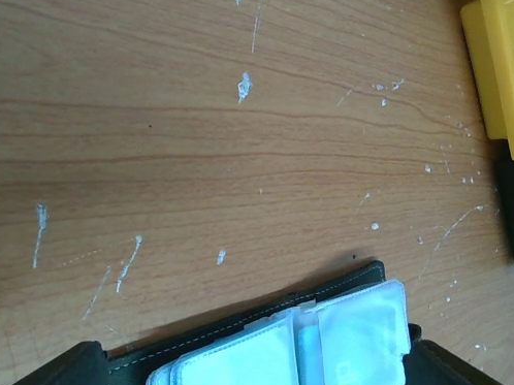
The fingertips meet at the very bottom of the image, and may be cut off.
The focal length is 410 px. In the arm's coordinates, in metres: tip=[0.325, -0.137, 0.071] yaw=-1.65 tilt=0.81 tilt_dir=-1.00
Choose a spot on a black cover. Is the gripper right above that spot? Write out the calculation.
Black cover: at (131, 367)
Going straight down, the gripper lands at: (145, 321)
Gap right in the picture ≈ -0.007 m
Gap up in the picture ≈ -0.014 m
Picture right, in the arm's axes = (cos(yaw), sin(yaw)) = (cos(-1.65), sin(-1.65)) = (-0.079, -0.997)
Picture up, in the arm's axes = (-sin(yaw), cos(yaw)) = (0.997, -0.079)
Move = gap right × picture right + gap up × picture up = -0.007 × (-0.079, -0.997) + (-0.014) × (0.997, -0.079) = (-0.013, 0.008) m
Goal = tip + move = (0.325, -0.137) + (-0.013, 0.008) = (0.312, -0.129) m
Distance to move = √((-0.013)² + 0.008²) = 0.015 m
Lined up (within 0.02 m)? 0.015 < 0.02, so yes
